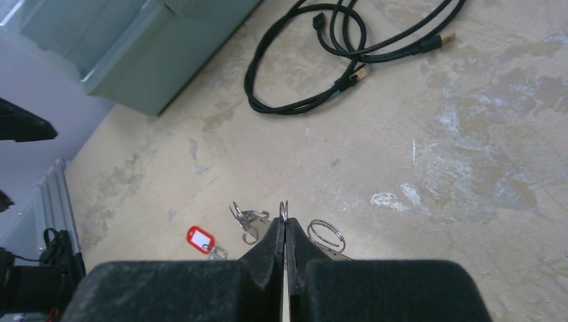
The point at (x=477, y=248) is it farther from camera than the point at (x=475, y=75)?
(A) No
(B) Yes
A
Of the two, the point at (x=526, y=124) and the point at (x=226, y=174), which one is farther back?
(A) the point at (x=526, y=124)
(B) the point at (x=226, y=174)
B
What depth does the camera see the point at (x=26, y=82) at?
(A) 757 millimetres
(B) 235 millimetres
(C) 513 millimetres
(D) 347 millimetres
C
Please determine how far apart the point at (x=477, y=248) and the point at (x=526, y=124) are.
(A) 103 millimetres
(B) 157 millimetres
(C) 238 millimetres
A
What is the depth value of the point at (x=51, y=25)?
(A) 340 millimetres
(B) 100 millimetres
(C) 184 millimetres
(D) 629 millimetres
A
